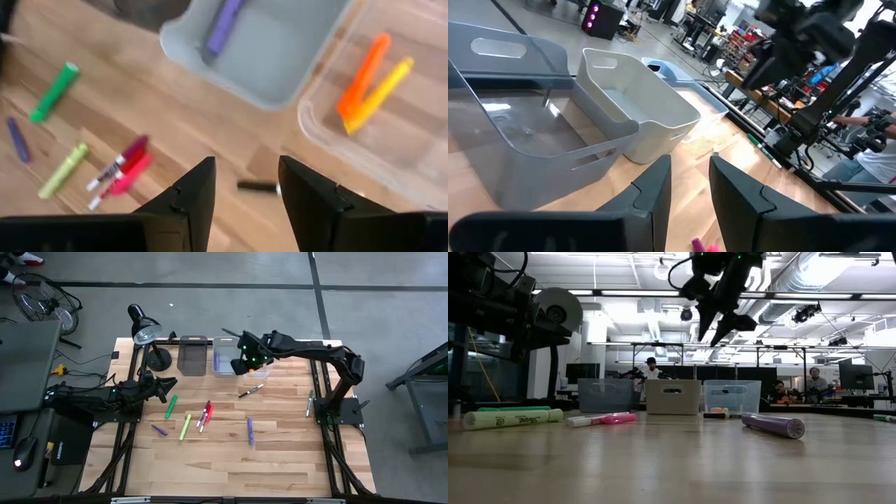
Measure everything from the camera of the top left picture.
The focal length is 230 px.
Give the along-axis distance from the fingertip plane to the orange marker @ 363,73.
5 inches
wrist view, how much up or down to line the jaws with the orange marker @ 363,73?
1 inch up
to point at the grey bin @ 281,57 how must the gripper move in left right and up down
2 inches right, 2 inches up
